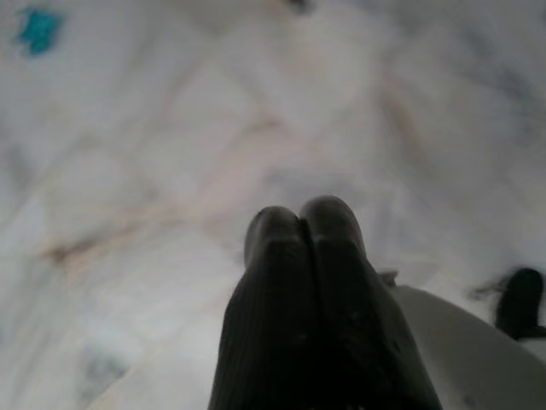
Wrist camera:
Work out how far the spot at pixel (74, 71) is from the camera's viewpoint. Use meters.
About 0.779 m

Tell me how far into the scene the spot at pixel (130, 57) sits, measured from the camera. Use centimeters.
About 78.3 cm

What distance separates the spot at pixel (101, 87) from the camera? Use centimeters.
About 77.5 cm

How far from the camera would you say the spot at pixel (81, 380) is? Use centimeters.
About 65.3 cm

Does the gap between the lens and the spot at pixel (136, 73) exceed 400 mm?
Yep

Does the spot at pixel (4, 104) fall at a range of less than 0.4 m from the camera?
Nope

